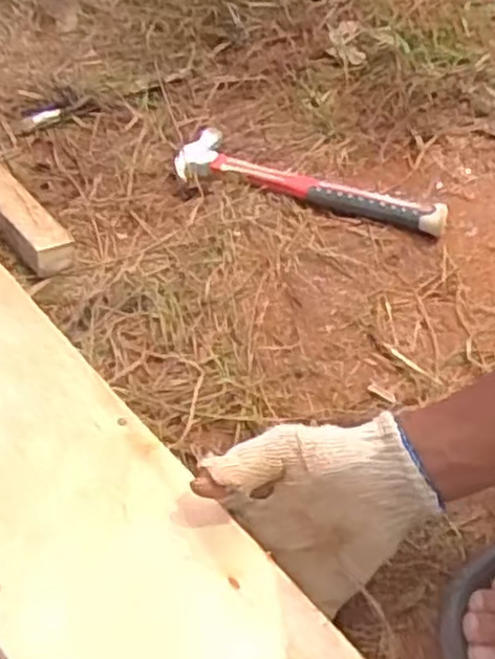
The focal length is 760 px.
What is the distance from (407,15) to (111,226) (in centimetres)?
52.7

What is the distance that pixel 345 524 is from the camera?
0.460m

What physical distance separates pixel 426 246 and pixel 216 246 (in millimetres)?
191

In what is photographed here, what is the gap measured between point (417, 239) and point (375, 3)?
440mm

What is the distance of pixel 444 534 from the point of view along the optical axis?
53.2cm

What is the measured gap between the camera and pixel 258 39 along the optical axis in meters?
0.913

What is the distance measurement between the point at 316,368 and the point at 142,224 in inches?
8.87

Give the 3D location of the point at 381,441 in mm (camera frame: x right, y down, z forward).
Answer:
(81, 68, 468)

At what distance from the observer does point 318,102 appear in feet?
2.759

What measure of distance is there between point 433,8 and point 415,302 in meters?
0.549

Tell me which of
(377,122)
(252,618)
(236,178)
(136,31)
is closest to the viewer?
(252,618)

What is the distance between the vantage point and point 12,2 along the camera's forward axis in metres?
0.887

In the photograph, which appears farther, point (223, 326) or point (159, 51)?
point (159, 51)

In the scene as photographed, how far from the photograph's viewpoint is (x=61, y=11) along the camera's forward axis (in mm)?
897

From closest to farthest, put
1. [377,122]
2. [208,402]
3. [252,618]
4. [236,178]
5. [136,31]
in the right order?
[252,618] < [208,402] < [236,178] < [377,122] < [136,31]

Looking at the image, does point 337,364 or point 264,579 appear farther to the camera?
point 337,364

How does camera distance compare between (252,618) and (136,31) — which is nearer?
(252,618)

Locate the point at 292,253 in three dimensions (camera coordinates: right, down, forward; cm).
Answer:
(4.0, -6.9, 68.0)

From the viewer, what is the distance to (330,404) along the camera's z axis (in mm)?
586

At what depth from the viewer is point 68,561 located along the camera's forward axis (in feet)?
1.500

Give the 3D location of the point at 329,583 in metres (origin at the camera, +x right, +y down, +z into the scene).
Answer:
(0.050, 0.155, 0.474)

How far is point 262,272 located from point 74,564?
0.996 feet

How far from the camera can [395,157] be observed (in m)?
0.779
